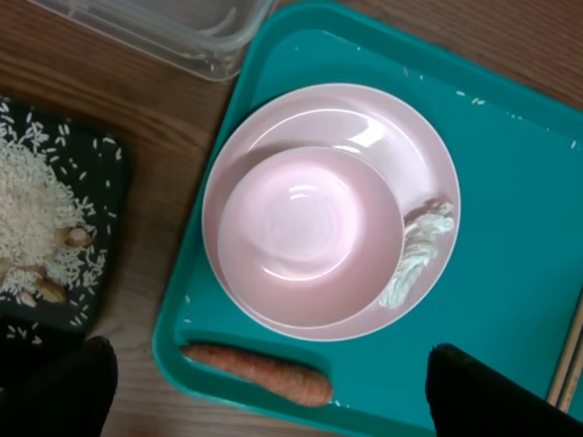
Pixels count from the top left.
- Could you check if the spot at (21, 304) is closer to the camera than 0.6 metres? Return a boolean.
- True
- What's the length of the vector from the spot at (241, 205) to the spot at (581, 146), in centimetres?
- 27.3 centimetres
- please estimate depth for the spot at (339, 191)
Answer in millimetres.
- 291 millimetres
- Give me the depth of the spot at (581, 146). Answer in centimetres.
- 32.1 centimetres
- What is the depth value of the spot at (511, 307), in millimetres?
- 342 millimetres
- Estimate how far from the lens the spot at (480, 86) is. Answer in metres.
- 0.292 metres
